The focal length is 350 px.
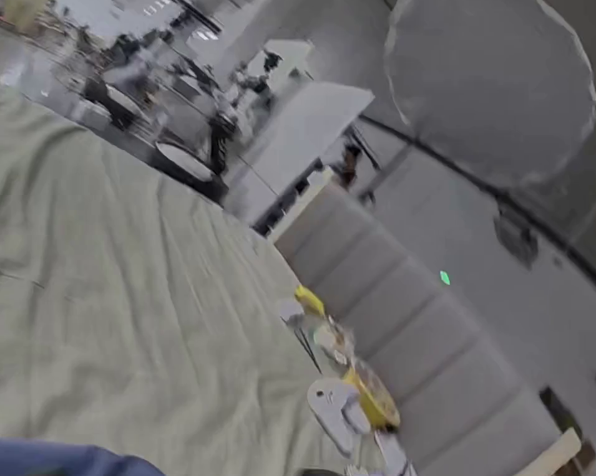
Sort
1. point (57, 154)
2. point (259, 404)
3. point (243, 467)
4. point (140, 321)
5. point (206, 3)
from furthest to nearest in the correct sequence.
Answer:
point (206, 3) > point (57, 154) > point (259, 404) > point (140, 321) > point (243, 467)

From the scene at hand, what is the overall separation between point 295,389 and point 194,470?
329mm

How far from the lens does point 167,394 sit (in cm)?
31.6

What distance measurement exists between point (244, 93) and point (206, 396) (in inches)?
109.80

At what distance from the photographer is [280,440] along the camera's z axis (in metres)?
0.416

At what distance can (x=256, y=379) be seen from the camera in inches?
19.43

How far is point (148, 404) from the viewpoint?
0.283 m

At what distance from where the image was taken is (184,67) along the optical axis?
141.44 inches

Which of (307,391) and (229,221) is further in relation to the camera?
(229,221)

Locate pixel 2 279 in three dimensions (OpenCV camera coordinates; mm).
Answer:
(-265, 26, 244)

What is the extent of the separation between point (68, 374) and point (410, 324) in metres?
0.867

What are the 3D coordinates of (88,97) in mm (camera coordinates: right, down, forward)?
(-2060, -1627, 3202)

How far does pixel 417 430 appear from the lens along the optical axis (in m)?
0.774

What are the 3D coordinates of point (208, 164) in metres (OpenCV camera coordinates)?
(-0.765, -0.670, 3.096)

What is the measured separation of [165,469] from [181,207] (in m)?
0.751

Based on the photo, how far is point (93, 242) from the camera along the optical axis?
42.7cm

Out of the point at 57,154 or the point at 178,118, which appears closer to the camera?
the point at 57,154

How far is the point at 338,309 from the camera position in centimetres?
108.7

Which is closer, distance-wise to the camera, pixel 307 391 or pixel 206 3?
pixel 307 391

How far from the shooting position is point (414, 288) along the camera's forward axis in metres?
0.982

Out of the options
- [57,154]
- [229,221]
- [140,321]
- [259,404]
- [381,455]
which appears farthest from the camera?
[229,221]

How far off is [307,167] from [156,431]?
111.81 inches

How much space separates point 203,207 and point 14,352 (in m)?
0.898
